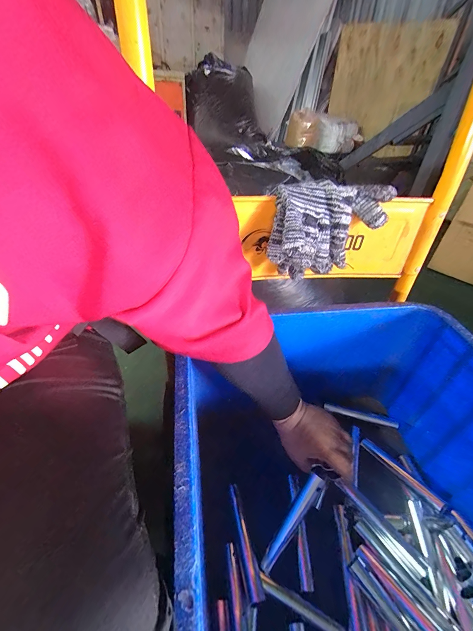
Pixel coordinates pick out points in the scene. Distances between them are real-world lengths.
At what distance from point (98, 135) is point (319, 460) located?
1.449ft

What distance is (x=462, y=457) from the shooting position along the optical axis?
17.32 inches

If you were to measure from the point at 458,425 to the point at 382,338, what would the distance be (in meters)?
0.17

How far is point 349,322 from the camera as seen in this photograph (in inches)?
18.63

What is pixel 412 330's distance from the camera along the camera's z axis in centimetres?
46.4

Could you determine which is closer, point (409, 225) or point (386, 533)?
point (386, 533)

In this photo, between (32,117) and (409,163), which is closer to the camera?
(32,117)

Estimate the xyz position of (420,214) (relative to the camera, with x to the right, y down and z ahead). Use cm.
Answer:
(27.8, -15.2, 43.9)

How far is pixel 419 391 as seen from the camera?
19.73 inches

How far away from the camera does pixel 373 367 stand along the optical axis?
0.57 m

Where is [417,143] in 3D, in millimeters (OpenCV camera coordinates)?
(1263, -1196, 2020)

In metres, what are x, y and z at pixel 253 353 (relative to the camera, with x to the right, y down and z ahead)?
(0.019, 0.043, 0.332)

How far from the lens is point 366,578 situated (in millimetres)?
363

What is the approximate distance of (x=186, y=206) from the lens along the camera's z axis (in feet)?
0.54

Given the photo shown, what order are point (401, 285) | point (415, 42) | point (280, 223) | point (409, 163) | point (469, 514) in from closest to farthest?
point (280, 223)
point (469, 514)
point (401, 285)
point (415, 42)
point (409, 163)

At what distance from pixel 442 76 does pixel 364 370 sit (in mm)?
2018

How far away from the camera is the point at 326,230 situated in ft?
1.28

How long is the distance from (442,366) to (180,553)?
0.44m

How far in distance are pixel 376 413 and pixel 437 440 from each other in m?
0.11

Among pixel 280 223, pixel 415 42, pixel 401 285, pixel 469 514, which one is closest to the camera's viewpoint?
pixel 280 223

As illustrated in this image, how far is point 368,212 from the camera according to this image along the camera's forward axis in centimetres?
40.6

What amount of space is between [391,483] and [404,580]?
0.407 feet

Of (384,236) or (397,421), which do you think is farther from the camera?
(397,421)
